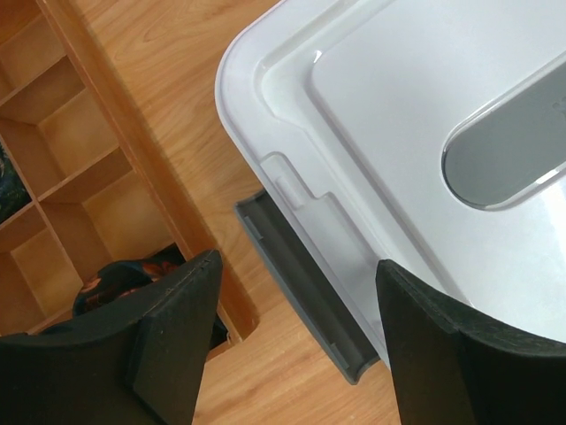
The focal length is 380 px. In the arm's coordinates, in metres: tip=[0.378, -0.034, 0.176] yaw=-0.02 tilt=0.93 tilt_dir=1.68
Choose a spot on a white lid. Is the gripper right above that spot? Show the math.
White lid: pixel (366, 84)
Going straight down, the gripper lands at: (304, 261)
Offset right in the picture: about 0.026 m
Offset up in the picture: about 0.072 m
Picture right, in the arm's axes = (cos(yaw), sin(yaw)) = (cos(-0.02), sin(-0.02)) = (1.000, -0.020)
Picture up, in the arm's axes = (-sin(yaw), cos(yaw)) = (0.020, 1.000)
Move = offset right * picture right + offset up * picture up = 0.026 * (1.000, -0.020) + 0.072 * (0.020, 1.000) = (0.027, 0.071) m
Target = tip + move = (0.378, -0.034) + (0.027, 0.071) = (0.405, 0.037) m
Distance to move = sqrt(0.027^2 + 0.071^2) = 0.076 m
Lined up (within 0.02 m)? 0.076 >= 0.02, so no
